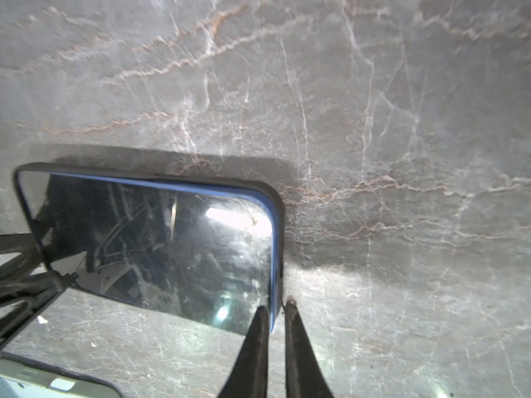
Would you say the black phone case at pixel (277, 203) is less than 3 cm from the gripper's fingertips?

No

